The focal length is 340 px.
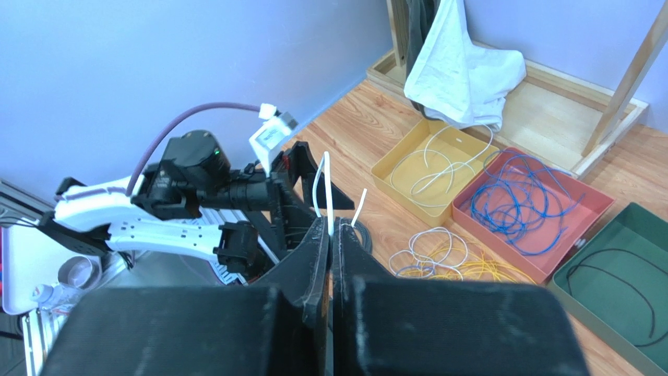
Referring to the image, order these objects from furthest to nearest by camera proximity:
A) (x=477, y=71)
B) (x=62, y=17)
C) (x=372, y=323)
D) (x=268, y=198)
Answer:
(x=477, y=71) > (x=62, y=17) > (x=268, y=198) > (x=372, y=323)

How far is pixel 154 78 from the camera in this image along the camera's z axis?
681mm

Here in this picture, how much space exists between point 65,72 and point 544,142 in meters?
0.940

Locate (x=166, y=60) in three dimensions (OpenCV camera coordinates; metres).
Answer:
(-0.329, -0.254, 0.675)

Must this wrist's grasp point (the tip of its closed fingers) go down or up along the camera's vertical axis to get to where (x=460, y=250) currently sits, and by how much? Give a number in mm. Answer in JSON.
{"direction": "down", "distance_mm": 106}

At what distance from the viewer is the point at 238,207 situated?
450 millimetres

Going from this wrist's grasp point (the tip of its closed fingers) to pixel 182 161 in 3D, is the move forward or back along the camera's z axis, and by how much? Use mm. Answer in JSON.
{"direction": "forward", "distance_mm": 237}

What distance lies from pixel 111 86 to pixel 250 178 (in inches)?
16.71

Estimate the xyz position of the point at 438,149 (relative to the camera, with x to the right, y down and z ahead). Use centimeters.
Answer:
(25.2, -8.6, 78.1)

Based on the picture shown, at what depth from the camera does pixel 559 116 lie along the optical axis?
73.5 cm

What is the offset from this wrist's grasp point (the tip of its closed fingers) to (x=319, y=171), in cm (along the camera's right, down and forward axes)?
(-1.4, -3.9, 33.5)

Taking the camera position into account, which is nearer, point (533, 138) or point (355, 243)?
point (355, 243)

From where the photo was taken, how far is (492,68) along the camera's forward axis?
0.775 m

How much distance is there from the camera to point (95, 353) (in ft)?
0.099

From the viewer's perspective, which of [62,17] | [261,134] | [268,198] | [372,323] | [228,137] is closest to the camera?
[372,323]

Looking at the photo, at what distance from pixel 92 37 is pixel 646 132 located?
1.066 meters

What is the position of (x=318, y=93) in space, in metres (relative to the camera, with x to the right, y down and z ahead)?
(-0.031, -0.259, 0.939)

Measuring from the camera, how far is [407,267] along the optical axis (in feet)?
2.158

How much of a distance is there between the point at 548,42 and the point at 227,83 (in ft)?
2.343

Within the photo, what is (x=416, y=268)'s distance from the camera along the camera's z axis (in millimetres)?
651

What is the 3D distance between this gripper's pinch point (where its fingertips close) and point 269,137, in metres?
0.270

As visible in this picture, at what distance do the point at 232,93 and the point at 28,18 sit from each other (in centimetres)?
36.7

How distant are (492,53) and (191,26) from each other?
678 mm

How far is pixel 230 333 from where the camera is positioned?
0.031 metres

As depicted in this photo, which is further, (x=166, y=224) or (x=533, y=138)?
(x=533, y=138)

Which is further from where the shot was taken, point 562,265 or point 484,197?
point 484,197

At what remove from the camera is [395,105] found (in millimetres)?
892
